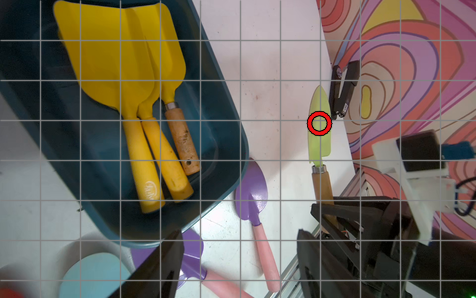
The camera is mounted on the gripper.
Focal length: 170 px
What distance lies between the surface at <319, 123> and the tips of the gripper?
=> Right now, the surface at <319, 123> is 19.1 cm from the gripper tips.
